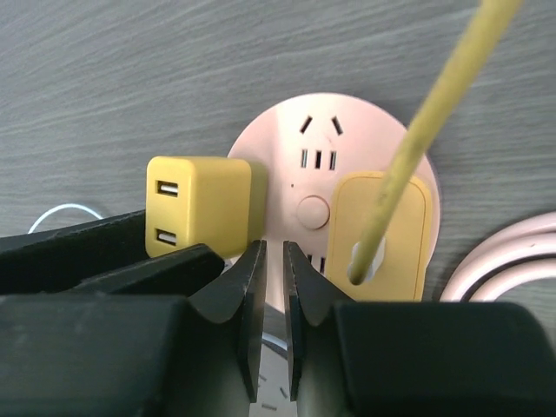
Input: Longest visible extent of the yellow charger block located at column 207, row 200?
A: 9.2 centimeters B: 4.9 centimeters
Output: B
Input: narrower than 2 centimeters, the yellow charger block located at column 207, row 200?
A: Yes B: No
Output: B
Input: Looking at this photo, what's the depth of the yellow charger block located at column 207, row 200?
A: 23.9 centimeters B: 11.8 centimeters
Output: B
